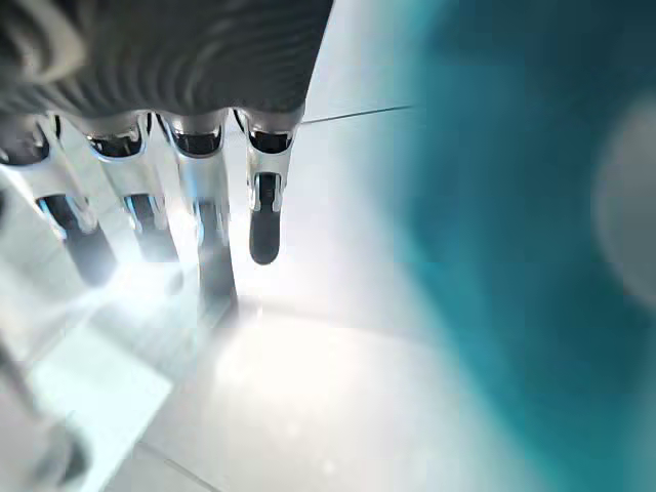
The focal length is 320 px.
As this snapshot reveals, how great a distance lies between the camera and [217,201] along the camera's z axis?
0.384ft

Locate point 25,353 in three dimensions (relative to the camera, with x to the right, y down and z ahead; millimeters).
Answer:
(-260, 82, 296)

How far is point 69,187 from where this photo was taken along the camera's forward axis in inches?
4.22

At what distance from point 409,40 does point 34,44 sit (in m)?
0.314

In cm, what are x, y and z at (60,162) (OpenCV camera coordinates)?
(-7.8, -3.1, 10.1)

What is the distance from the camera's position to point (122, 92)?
0.054 metres

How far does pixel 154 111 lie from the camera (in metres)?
0.067

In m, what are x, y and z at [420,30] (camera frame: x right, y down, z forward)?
(0.093, -0.197, 0.274)

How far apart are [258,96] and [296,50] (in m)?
0.011

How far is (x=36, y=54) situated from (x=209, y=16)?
0.080 feet

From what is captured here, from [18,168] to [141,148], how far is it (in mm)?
32

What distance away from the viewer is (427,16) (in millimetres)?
266

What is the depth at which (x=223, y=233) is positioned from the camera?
152 millimetres

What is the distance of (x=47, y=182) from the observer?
0.099 m

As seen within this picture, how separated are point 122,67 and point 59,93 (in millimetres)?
11

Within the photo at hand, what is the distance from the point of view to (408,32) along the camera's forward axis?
27.7cm

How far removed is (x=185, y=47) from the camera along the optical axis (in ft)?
0.163
